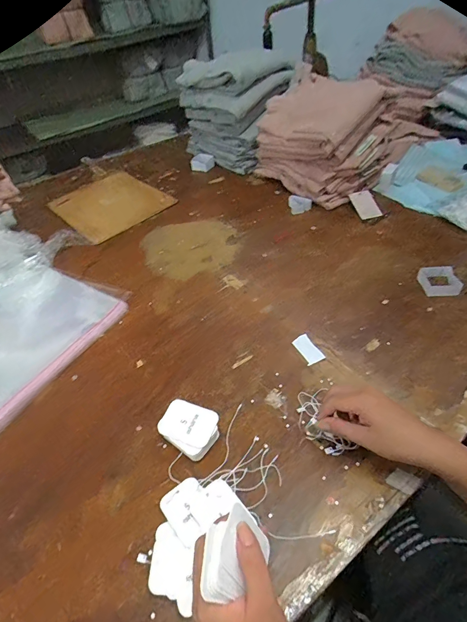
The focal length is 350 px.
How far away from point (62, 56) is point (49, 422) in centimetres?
213.3

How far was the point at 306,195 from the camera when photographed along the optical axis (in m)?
0.824

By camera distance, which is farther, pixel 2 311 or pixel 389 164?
pixel 389 164

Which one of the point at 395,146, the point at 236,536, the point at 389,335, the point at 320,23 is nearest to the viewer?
the point at 236,536

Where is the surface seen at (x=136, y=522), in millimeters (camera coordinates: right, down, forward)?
(-111, 242, 397)

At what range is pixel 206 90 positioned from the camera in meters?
0.905

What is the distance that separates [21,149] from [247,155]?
1.723 m

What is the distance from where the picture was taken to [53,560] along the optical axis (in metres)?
0.384

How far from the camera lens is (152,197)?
92.1 centimetres

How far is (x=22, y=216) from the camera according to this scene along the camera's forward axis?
0.903 m

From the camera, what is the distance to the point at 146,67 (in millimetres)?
2029

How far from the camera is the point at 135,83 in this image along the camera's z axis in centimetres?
206.4

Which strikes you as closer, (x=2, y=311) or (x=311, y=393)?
(x=311, y=393)

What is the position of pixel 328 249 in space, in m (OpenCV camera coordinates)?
(0.200, -0.129, 0.726)

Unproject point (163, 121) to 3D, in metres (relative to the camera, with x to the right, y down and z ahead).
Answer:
(-0.449, -1.207, 2.210)

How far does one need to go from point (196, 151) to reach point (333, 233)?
556 millimetres

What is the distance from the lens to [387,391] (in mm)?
483

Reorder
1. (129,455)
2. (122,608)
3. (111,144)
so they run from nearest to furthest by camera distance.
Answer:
(122,608) < (129,455) < (111,144)

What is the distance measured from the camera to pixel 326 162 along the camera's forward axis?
2.566 feet

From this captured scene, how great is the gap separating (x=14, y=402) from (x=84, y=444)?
0.458 feet

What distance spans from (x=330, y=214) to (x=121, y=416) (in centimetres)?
63.9

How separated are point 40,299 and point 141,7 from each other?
6.408 ft

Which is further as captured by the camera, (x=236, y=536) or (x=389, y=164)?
(x=389, y=164)
